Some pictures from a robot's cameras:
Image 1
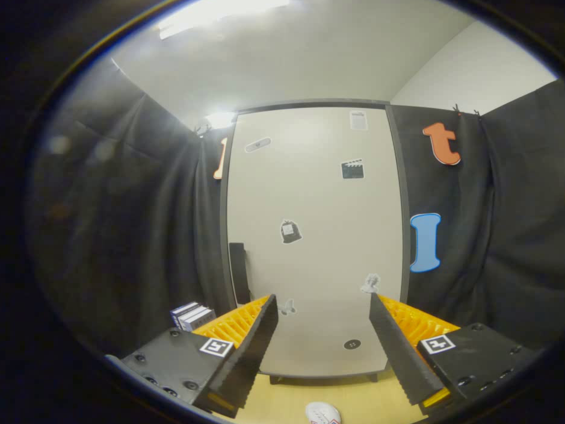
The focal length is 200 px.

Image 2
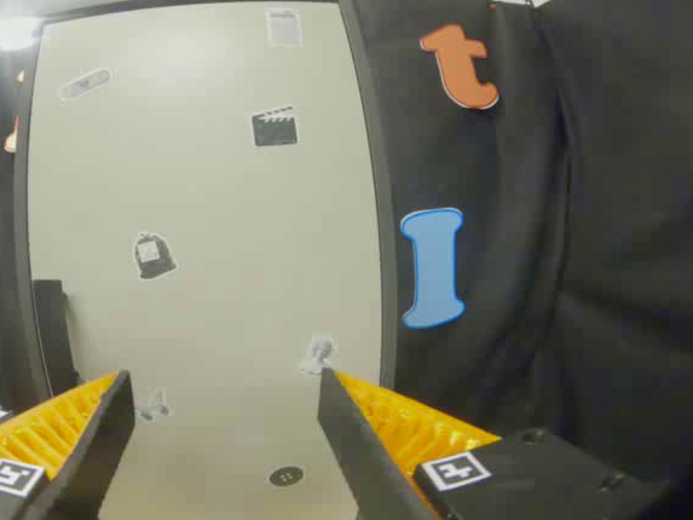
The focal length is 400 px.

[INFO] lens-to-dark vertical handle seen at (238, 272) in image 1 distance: 365 mm
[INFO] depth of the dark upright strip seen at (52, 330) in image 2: 289 mm
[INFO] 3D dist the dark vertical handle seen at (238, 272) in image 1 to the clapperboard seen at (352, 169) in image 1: 320 mm
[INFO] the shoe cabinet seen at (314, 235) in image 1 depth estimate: 361 mm
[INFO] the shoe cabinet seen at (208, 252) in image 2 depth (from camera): 349 mm
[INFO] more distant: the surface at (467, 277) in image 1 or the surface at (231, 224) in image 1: The surface at (467, 277) in image 1
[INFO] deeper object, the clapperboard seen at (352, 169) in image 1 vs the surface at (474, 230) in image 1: The surface at (474, 230) in image 1
